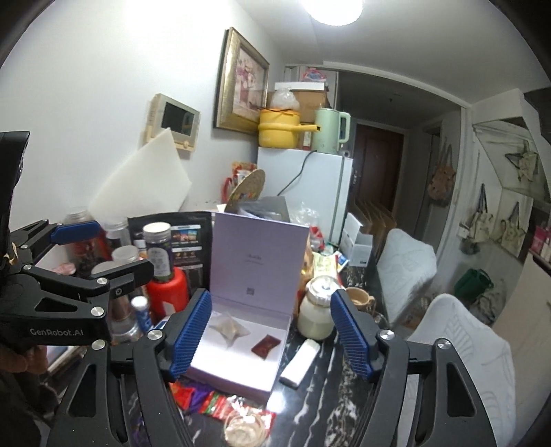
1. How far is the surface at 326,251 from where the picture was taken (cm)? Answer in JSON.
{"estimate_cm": 90.7}
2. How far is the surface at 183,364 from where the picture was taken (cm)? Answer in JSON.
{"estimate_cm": 7.9}
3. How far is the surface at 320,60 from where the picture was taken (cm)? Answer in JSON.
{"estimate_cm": 122.2}
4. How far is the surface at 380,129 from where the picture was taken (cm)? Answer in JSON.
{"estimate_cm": 306.1}
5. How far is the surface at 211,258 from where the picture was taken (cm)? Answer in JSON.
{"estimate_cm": 50.9}
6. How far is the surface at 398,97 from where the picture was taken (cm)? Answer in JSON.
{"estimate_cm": 158.3}
